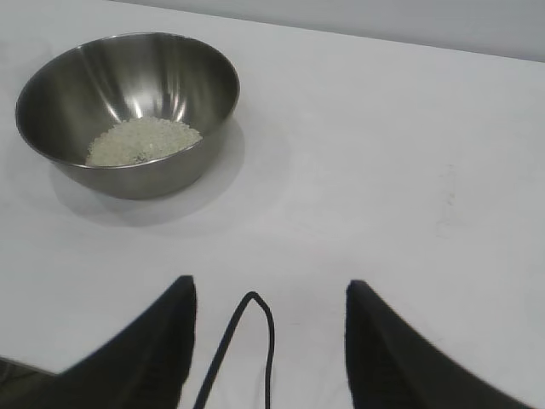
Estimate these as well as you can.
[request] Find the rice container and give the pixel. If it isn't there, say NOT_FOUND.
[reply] (129, 111)
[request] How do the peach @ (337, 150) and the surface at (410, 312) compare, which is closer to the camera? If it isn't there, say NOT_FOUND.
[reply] NOT_FOUND
